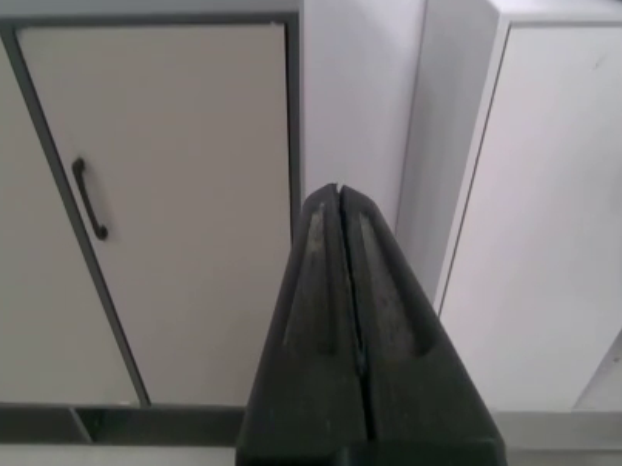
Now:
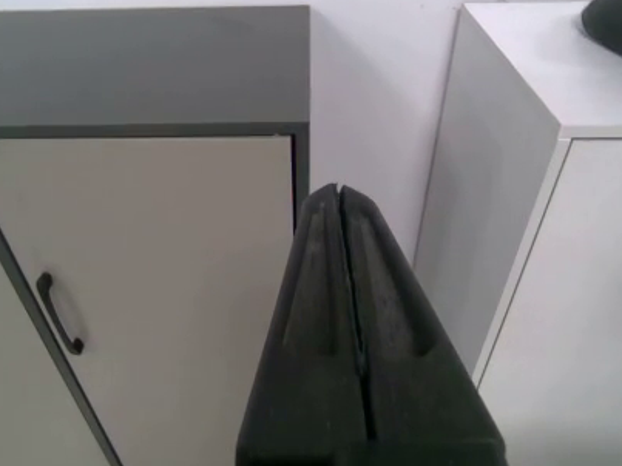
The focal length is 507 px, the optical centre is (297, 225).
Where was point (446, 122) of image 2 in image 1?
[423, 54]
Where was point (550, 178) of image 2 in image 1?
[496, 61]
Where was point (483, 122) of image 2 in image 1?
[450, 38]
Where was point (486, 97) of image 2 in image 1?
[452, 16]
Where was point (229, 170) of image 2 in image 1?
[234, 57]
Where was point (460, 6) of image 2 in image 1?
out of view
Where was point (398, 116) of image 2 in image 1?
[382, 54]
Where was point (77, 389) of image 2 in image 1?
[101, 279]
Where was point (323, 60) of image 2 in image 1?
[315, 2]
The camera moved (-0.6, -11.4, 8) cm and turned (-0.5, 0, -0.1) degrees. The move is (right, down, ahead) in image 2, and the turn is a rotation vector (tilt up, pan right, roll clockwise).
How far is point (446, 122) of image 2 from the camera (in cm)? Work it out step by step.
In image 1: (423, 54)
Lens distortion: small
Corrected for the turn = (423, 54) rotated by (0.5, 0, 0.1) degrees = (424, 49)
Disparity in y = 49 - 122 = -73 px
Pixels from centre = 49 - 225 = -176 px
Depth = (focal length * move down - pixels from centre * move ahead) / disparity = (507 * (-11.4) - (-176) * 8) / (-73) = (-5779.8 - (-1408)) / (-73) = -4371.8 / (-73) = 59.9 cm
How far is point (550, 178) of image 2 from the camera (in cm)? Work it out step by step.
In image 1: (496, 61)
Lens distortion: small
Corrected for the turn = (496, 61) rotated by (0.5, 0, 0.1) degrees = (497, 56)
Disparity in y = 56 - 178 = -122 px
Pixels from centre = 56 - 225 = -169 px
Depth = (focal length * move down - pixels from centre * move ahead) / disparity = (507 * (-11.4) - (-169) * 8) / (-122) = (-5779.8 - (-1352)) / (-122) = -4427.8 / (-122) = 36.3 cm
